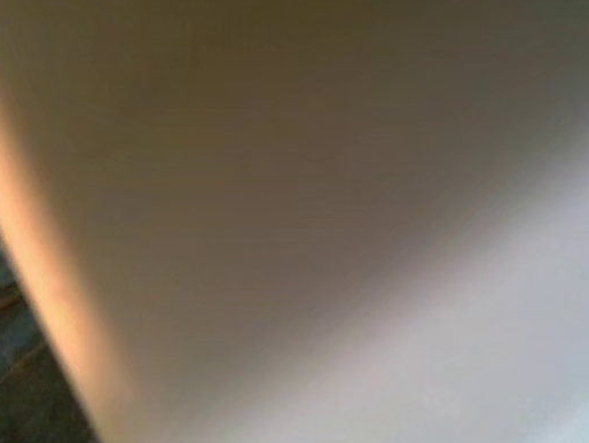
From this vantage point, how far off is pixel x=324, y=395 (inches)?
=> ~5 in
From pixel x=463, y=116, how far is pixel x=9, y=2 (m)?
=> ~0.14 m
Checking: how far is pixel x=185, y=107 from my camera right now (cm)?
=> ~12 cm
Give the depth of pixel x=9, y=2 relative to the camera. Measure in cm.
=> ~14 cm
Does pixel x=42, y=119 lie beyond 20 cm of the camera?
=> nope
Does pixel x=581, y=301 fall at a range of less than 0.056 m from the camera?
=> nope
